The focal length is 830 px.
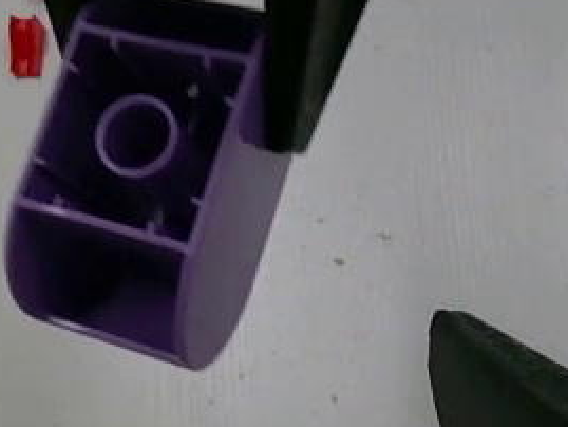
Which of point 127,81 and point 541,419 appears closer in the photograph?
point 541,419

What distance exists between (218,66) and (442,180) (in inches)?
13.15

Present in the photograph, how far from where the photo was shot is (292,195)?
17.87 inches

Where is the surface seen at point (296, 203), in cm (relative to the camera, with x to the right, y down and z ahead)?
(0.6, -0.5, 45.2)

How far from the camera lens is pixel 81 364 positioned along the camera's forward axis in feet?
1.433

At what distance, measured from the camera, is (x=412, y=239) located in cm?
44.2

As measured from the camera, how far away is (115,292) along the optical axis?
14.4 centimetres

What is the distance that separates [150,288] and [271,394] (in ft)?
0.965

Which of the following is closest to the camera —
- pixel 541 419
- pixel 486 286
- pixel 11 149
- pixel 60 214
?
pixel 541 419

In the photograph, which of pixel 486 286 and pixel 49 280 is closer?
pixel 49 280

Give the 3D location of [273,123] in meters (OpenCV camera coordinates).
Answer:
(-0.002, -0.015, 0.137)

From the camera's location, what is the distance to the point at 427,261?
438mm

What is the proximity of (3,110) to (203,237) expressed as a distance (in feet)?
1.302

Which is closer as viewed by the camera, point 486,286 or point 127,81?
point 127,81

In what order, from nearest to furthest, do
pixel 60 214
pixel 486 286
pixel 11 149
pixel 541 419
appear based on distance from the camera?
pixel 541 419
pixel 60 214
pixel 486 286
pixel 11 149

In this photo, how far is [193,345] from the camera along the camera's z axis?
12.9 cm

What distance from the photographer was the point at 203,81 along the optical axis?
13.2 cm

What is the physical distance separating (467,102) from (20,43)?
26.0 centimetres

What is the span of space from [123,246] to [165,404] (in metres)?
0.316

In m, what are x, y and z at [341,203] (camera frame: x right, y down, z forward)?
(0.030, -0.005, 0.450)

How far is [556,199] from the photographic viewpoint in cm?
44.2

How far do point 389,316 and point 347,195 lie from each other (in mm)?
69

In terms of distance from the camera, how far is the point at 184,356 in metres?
0.129
